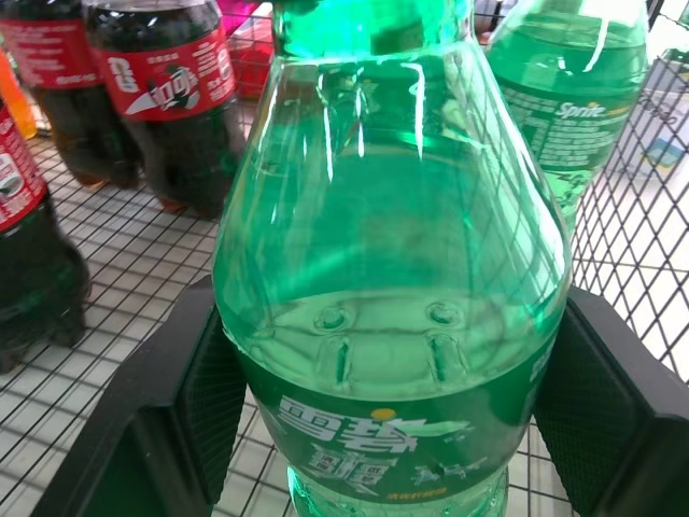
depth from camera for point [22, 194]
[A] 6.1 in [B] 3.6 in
[A] 6.1 in

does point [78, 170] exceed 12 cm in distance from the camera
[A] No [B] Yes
[B] Yes

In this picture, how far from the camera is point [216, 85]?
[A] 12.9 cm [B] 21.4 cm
[B] 21.4 cm

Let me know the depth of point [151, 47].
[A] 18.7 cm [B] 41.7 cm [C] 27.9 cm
[A] 18.7 cm

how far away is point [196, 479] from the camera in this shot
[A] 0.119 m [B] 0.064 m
[B] 0.064 m

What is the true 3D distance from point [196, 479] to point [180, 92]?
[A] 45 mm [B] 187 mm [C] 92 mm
[B] 187 mm

